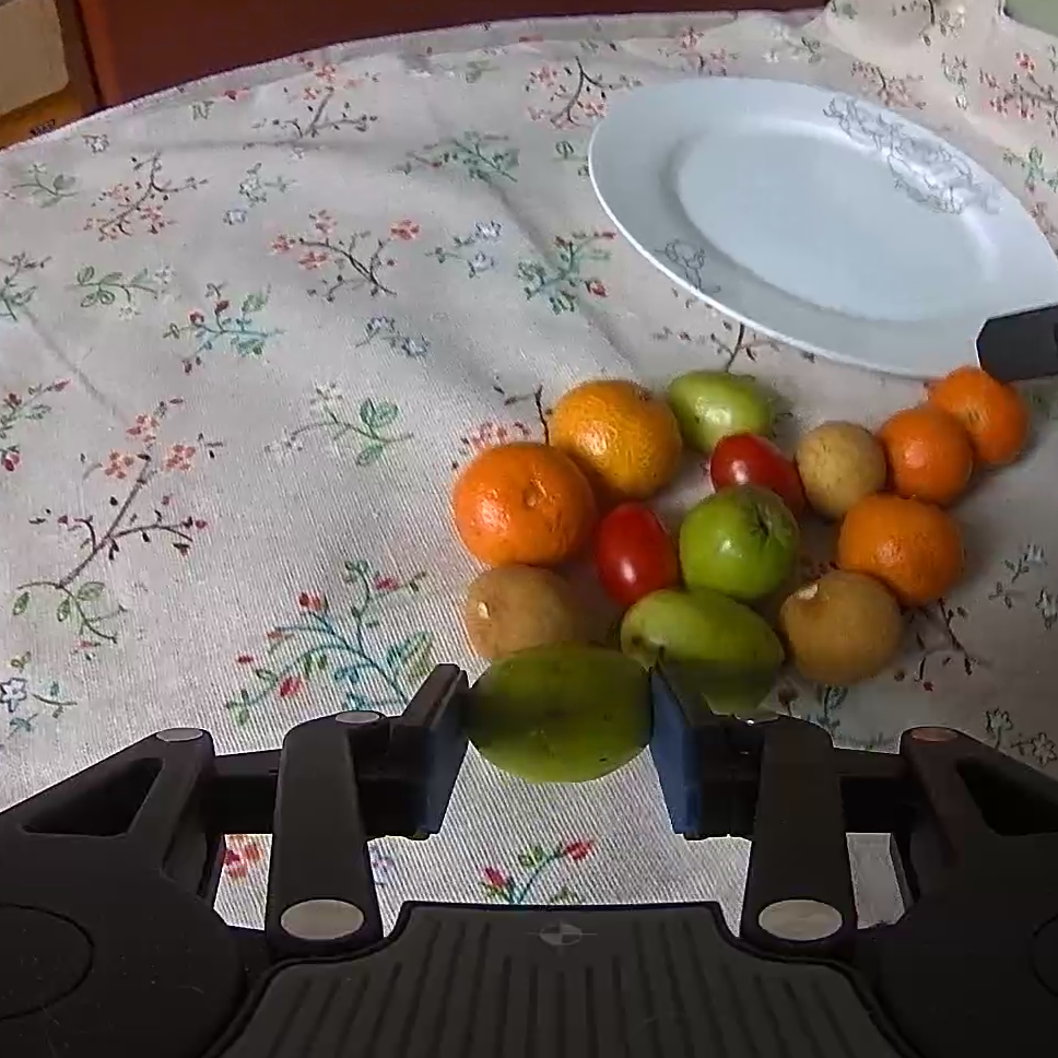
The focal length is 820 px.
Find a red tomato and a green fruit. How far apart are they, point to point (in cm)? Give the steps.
Red tomato: pixel (631, 548), depth ≈ 19.2 cm
Green fruit: pixel (559, 710), depth ≈ 13.7 cm
Difference across the image ≈ 2.9 cm
Depth difference = 19.2 - 13.7 = 5.5 cm
Total distance = √(difference across the image² + depth difference²) = √(2.9² + 5.5²) = 6.2 cm
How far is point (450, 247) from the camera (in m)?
0.283
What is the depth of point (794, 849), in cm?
7.2
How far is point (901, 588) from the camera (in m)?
0.189
